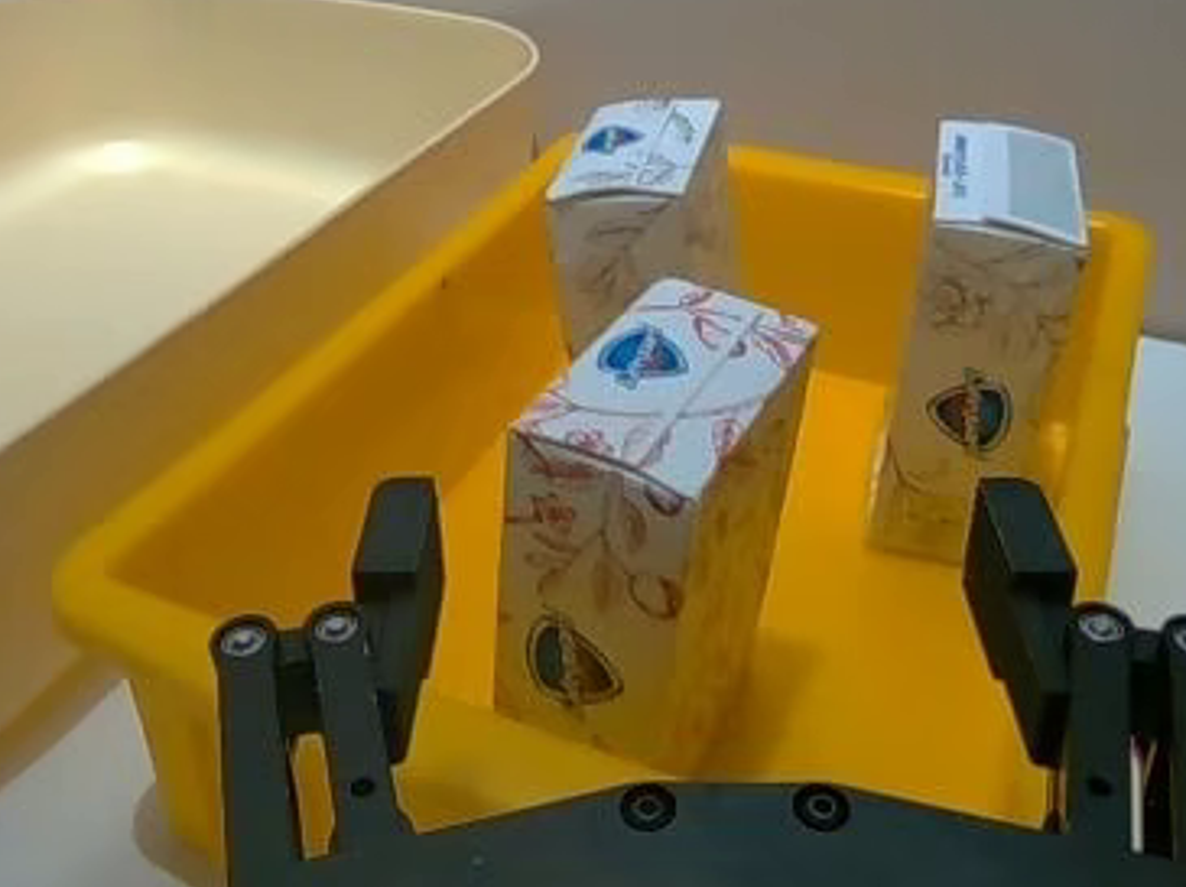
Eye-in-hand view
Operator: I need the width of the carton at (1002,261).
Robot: Around 0.032 m
